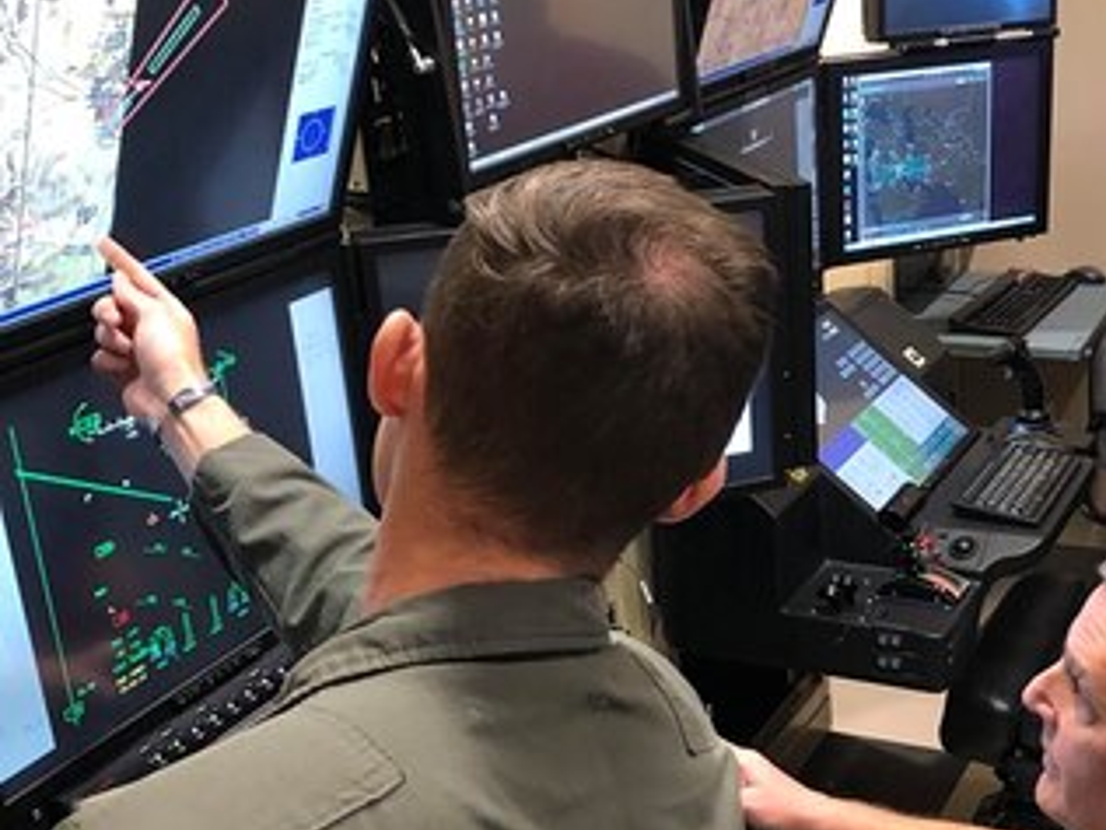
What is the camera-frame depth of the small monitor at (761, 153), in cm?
256.2
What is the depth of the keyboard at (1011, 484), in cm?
282.0
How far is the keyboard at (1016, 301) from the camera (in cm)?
391.4
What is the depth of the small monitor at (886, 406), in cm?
275.2
